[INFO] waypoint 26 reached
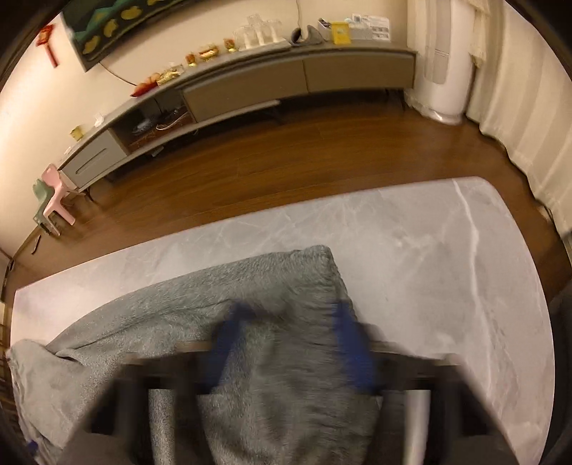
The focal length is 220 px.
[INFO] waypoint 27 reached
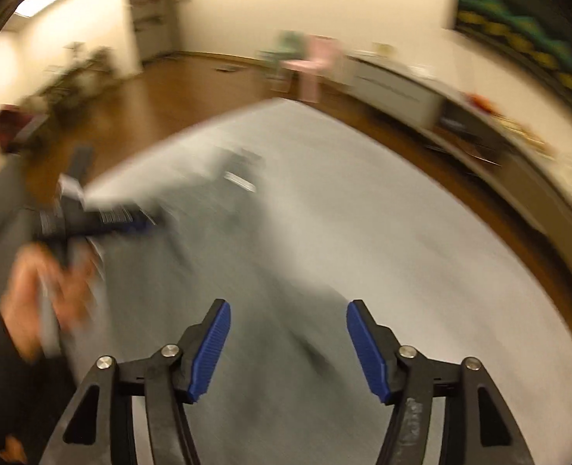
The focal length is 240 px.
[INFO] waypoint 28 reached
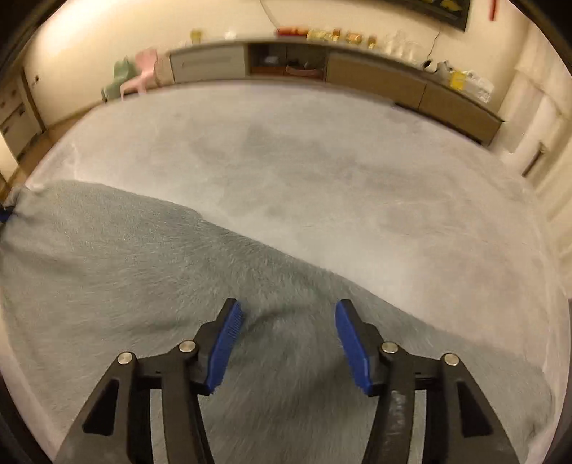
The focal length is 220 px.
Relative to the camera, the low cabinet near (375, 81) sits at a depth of 38.7 inches.
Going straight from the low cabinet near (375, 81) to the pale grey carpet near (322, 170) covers 46.8 inches.
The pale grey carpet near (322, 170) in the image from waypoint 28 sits 9.6 inches from the camera.
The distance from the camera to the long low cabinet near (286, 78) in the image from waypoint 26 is 30.4 inches.
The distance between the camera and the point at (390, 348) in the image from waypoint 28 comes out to 2.9 inches.
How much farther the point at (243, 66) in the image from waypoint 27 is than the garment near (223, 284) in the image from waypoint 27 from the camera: 76.1 inches.
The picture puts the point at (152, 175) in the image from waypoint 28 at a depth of 9.8 inches.
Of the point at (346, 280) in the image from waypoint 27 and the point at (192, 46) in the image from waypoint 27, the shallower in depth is the point at (346, 280) in the image from waypoint 27.
